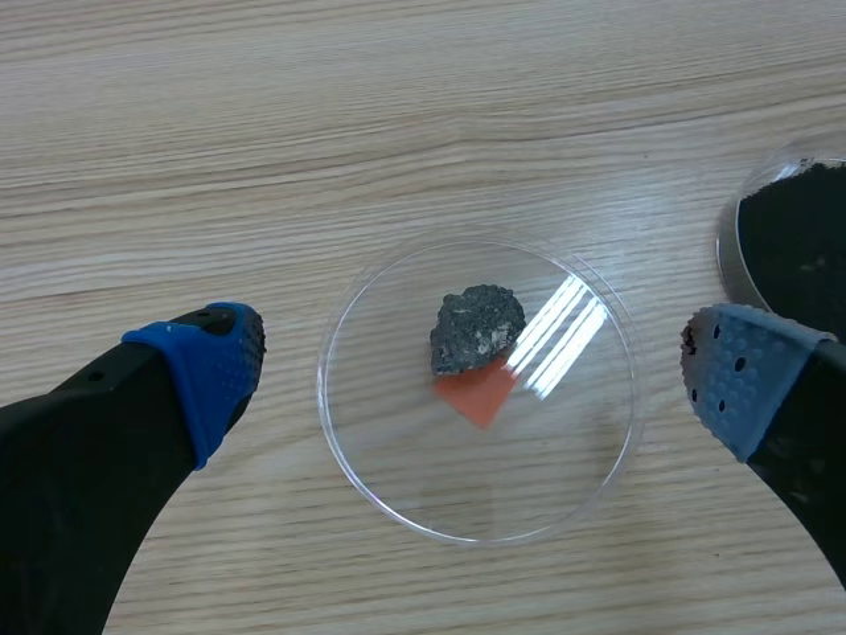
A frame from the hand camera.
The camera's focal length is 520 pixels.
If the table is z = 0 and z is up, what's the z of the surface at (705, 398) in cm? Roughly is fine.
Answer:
It's 5 cm up.
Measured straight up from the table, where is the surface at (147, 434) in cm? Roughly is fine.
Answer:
Its height is 8 cm.
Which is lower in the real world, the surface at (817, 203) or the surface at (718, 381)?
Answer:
The surface at (817, 203) is lower.
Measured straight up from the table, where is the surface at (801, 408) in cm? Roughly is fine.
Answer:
Its height is 7 cm.
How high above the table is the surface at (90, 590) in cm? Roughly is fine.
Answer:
It's 8 cm up.
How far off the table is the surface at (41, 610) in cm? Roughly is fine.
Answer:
Its height is 9 cm.
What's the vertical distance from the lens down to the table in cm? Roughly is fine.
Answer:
The camera is at 15 cm.
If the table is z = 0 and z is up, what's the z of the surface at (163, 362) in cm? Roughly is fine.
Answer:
It's 8 cm up.
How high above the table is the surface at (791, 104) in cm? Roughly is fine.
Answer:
Its height is 0 cm.
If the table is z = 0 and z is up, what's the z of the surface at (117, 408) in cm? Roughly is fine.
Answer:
It's 8 cm up.
